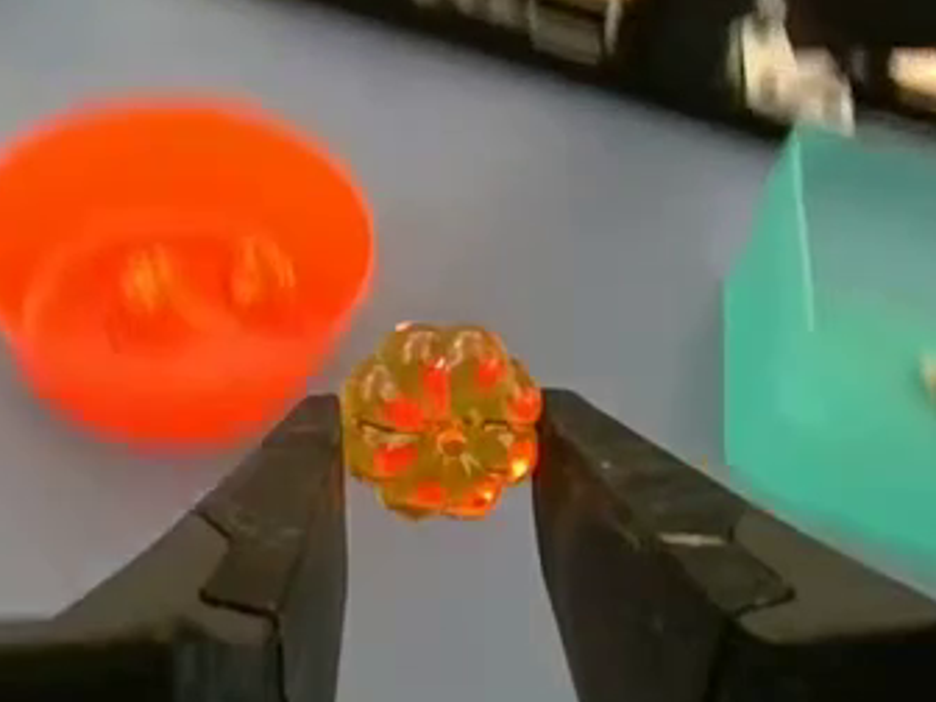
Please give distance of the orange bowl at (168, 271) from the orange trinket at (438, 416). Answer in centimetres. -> 20.9
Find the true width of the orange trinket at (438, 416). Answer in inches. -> 0.8
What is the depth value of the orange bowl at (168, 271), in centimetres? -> 29.6
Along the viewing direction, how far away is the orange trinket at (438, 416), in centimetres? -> 10.0
